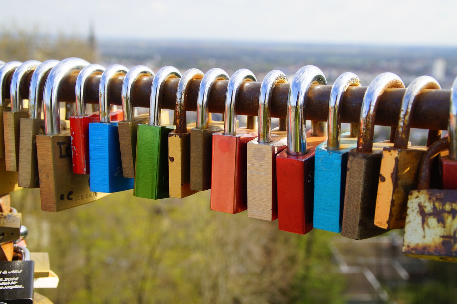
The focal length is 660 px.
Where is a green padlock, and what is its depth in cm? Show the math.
Location: (153, 144)
Opposite edges: (148, 197), (163, 66)
Apparent size = sqrt((163 - 148)^2 + (197 - 66)^2) = 132 px
Physical size: about 6.6 cm
Distance = focal length * physical size / apparent size = 660 * 6.6 / 132 = 33.0 cm
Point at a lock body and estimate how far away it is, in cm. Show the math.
Location: (297, 187)
Opposite edges: (291, 231), (309, 130)
Apparent size = sqrt((309 - 291)^2 + (231 - 130)^2) = 103 px
Physical size: about 4.6 cm
Distance = focal length * physical size / apparent size = 660 * 4.6 / 103 = 29.5 cm
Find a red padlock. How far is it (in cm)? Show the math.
Location: (299, 156)
Opposite edges: (292, 231), (307, 65)
Apparent size = sqrt((307 - 292)^2 + (231 - 65)^2) = 167 px
Physical size: about 7.5 cm
Distance = focal length * physical size / apparent size = 660 * 7.5 / 167 = 29.6 cm
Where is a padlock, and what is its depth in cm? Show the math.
Location: (366, 165)
Opposite edges: (355, 238), (380, 75)
Apparent size = sqrt((380 - 355)^2 + (238 - 75)^2) = 165 px
Physical size: about 7.0 cm
Distance = focal length * physical size / apparent size = 660 * 7.0 / 165 = 28.0 cm
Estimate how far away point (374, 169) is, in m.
0.279
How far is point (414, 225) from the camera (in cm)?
26.1
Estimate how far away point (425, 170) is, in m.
0.265
